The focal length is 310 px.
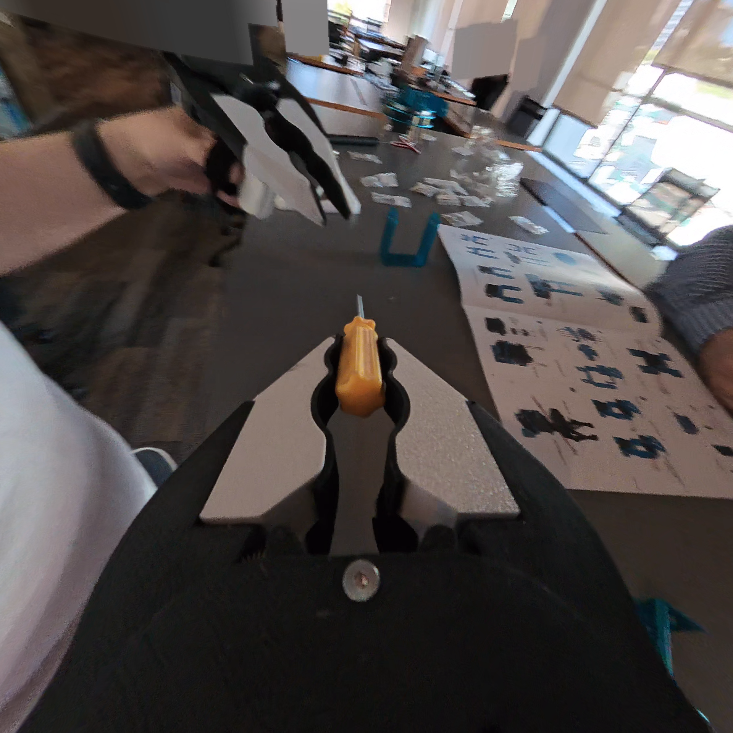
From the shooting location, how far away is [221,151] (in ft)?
0.694

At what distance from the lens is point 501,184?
65.4 cm

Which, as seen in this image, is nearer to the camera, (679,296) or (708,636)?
(708,636)

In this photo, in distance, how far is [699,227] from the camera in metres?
2.869

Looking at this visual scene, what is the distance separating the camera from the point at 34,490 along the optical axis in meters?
0.199

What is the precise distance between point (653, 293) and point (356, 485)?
0.578 meters

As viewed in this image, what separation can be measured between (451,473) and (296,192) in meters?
0.204

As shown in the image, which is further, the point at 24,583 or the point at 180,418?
the point at 180,418

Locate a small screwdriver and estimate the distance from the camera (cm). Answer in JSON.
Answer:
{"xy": [359, 370], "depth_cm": 10.2}

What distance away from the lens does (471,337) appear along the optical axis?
0.328 m

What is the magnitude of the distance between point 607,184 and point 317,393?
5.123m

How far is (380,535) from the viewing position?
0.188 metres

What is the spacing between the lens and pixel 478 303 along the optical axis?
0.367 metres

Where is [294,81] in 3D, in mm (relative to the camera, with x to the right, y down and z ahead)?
(-562, -2212, 2390)

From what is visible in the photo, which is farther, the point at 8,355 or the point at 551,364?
the point at 551,364

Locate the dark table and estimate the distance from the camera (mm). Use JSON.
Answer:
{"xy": [277, 277], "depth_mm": 324}

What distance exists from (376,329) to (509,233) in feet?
1.227

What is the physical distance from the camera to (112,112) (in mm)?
3212

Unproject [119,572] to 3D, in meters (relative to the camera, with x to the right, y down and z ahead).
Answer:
(-0.044, 0.037, 0.055)
